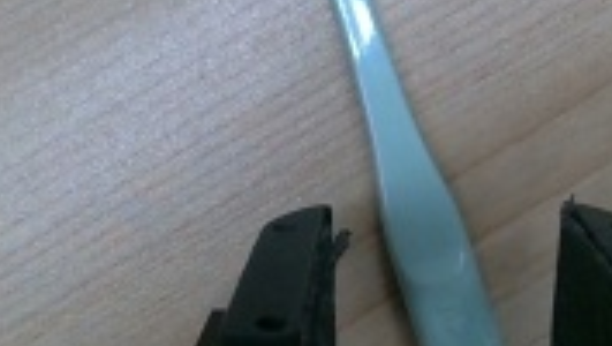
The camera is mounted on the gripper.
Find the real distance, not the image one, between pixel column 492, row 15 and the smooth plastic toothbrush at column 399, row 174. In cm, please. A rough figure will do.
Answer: Roughly 3 centimetres.
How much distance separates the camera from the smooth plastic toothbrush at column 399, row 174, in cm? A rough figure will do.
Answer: Close to 12 centimetres.
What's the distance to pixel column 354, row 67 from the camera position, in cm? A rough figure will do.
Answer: I'd say 12 centimetres.
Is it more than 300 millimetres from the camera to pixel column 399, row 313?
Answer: no
